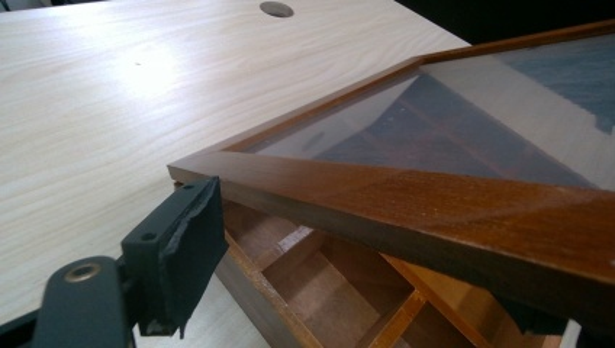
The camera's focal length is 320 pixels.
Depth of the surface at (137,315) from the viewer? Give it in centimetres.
6.6 centimetres.

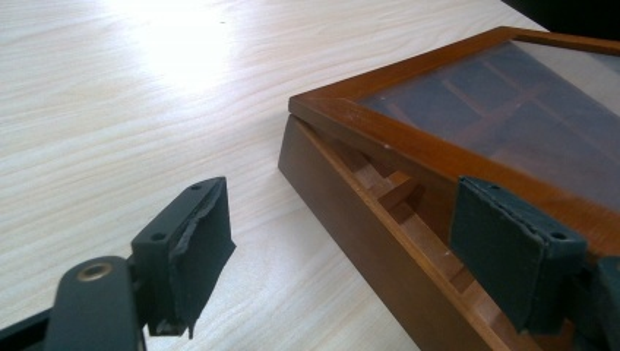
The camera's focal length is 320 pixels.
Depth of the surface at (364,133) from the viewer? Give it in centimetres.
16.1 centimetres.

